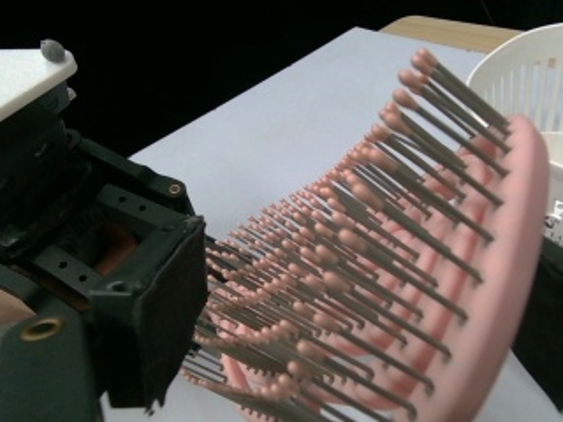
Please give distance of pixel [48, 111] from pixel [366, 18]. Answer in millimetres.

1194 mm.

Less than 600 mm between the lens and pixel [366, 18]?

No.

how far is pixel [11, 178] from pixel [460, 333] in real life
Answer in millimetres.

152 mm.

